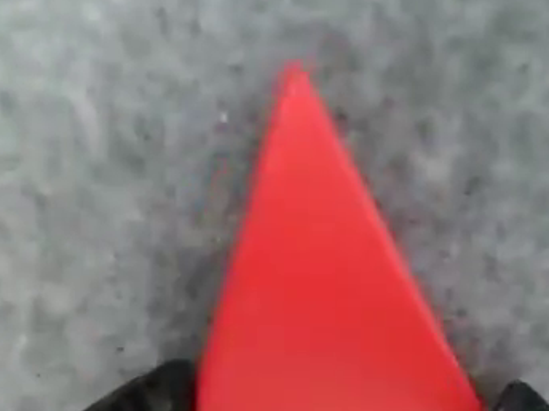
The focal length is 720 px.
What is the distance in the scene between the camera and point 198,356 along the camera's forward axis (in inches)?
4.38

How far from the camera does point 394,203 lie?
10.6 cm

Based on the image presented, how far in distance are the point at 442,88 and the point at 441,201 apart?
0.053 feet

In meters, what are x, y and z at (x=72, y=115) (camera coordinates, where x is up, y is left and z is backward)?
(0.013, 0.028, -0.100)

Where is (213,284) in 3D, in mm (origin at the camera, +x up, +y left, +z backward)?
(-12, 9, -109)

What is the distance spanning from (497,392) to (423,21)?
5.9 centimetres

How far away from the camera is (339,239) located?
4.04 inches

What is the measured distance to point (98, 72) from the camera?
9.9 cm

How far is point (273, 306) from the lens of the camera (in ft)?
0.345

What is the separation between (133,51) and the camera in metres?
0.098

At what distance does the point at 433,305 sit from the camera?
0.365 ft

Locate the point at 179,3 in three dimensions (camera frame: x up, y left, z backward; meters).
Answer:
(0.026, 0.012, -0.096)

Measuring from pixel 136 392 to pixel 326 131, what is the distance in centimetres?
4.7

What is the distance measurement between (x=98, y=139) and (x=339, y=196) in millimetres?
35

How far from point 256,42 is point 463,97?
2.9 centimetres

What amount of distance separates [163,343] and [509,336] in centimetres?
5.4

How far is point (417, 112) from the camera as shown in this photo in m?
0.102

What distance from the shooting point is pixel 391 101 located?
102 mm
